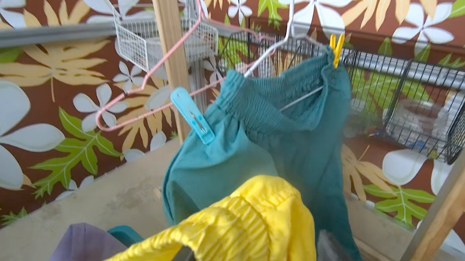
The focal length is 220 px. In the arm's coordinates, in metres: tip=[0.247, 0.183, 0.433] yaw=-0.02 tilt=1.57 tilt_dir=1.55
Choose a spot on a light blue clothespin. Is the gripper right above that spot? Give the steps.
Light blue clothespin: pixel (181, 100)
Where the gripper would land: (260, 245)
Error right in the picture ≈ -0.070 m
Error up in the picture ≈ 0.121 m
Picture right, in the arm's axes = (cos(yaw), sin(yaw)) = (cos(-0.02), sin(-0.02)) = (1.000, -0.020)
Picture up, in the arm's axes = (-sin(yaw), cos(yaw)) = (0.020, 1.000)
Move = error right × picture right + error up × picture up = -0.070 × (1.000, -0.020) + 0.121 × (0.020, 1.000) = (-0.068, 0.122) m
New position = tip + move = (0.247, 0.183) + (-0.068, 0.122) = (0.179, 0.305) m
Length of the move = √((-0.068)² + 0.122²) = 0.140 m
Lined up (within 0.02 m)? 0.140 ≥ 0.02, so no
